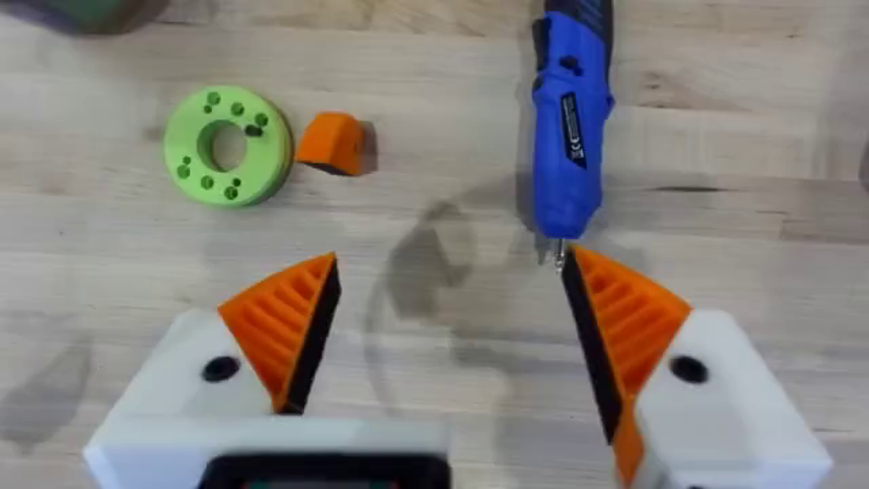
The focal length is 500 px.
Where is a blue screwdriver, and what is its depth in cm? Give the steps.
Pixel: (572, 95)
Endpoints: (535, 135), (602, 135)
Apparent span = 602 - 535 = 67 px
Actual span ~ 4.4 cm
Distance from the camera = focal length * actual span / apparent span = 500 * 4.4 / 67 = 32.8 cm
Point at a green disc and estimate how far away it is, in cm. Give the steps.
Pixel: (224, 106)
Endpoints: (228, 87), (228, 205)
Apparent span = 205 - 87 = 118 px
Actual span ~ 8.5 cm
Distance from the camera = focal length * actual span / apparent span = 500 * 8.5 / 118 = 36.0 cm
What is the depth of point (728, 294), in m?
0.366
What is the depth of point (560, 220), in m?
0.330
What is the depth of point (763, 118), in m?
0.361
